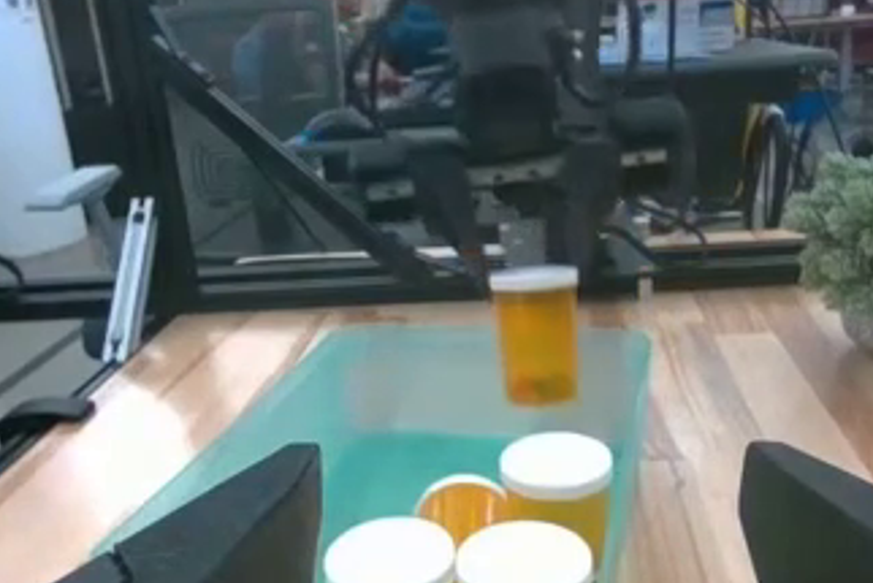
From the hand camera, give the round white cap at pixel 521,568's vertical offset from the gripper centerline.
Down: 11.9 cm
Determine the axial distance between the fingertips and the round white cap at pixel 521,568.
Around 14.3 cm
